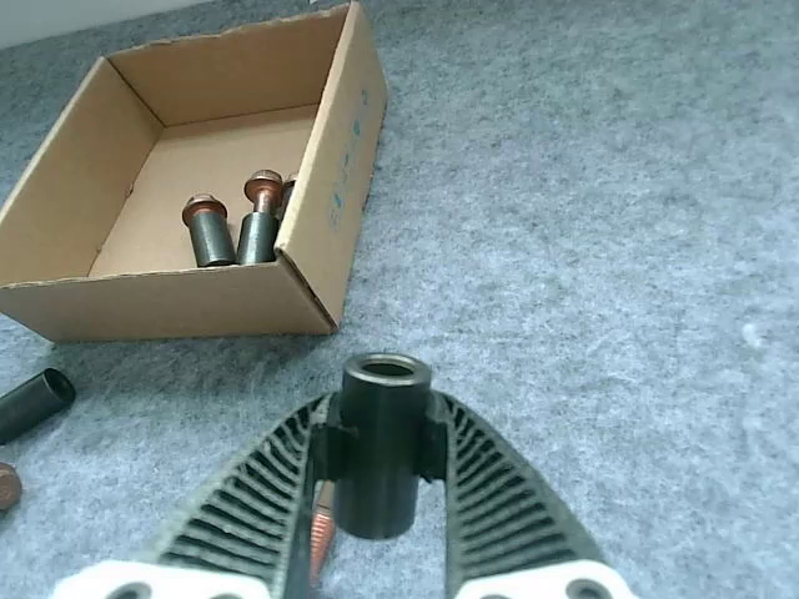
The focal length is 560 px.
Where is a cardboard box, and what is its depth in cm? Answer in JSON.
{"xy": [151, 305], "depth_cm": 22.5}
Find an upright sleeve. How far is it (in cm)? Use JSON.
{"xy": [380, 481], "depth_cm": 11.2}
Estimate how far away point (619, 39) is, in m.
0.284
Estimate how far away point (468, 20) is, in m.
0.328
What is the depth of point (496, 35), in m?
0.313
